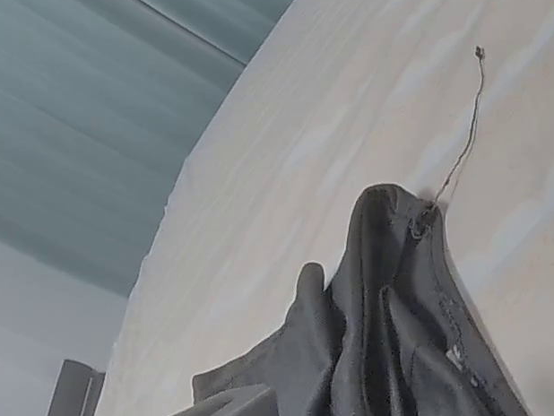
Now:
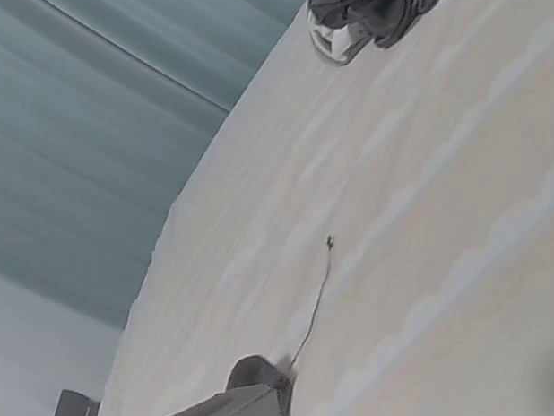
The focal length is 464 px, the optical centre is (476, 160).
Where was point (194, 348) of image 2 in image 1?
[247, 252]
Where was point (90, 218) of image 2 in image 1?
[99, 180]
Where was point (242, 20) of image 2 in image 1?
out of view
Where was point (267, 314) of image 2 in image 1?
[376, 163]
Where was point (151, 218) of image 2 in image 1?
[161, 180]
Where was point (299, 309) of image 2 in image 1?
[439, 134]
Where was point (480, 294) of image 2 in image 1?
out of view
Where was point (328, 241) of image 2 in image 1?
[474, 56]
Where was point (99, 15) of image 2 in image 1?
out of view
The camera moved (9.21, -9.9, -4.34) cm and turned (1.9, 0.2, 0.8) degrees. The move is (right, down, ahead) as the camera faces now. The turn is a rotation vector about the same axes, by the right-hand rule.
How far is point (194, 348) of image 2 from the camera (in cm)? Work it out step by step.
Match in image 1: (247, 252)
Lens distortion: too large to triangulate
Estimated depth ≈ 41.6 cm
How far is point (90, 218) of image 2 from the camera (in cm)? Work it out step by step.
Match in image 1: (99, 180)
Lens distortion: too large to triangulate
Estimated depth ≈ 176.7 cm
